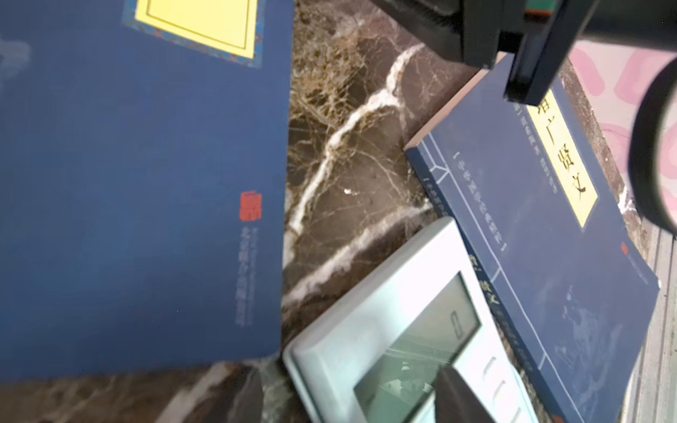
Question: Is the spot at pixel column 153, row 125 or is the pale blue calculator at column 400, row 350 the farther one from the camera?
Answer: The pale blue calculator at column 400, row 350.

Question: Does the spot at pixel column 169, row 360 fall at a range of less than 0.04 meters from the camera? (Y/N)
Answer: N.

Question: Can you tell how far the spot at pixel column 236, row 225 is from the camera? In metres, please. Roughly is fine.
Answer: Approximately 0.10 meters.

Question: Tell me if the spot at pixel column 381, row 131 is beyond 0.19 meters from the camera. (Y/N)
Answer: N.

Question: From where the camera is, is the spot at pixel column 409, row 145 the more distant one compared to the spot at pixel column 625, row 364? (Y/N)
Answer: N.

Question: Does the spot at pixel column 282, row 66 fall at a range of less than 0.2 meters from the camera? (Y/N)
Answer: Y.

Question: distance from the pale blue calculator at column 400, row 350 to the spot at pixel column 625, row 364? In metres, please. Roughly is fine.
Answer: Approximately 0.19 meters.

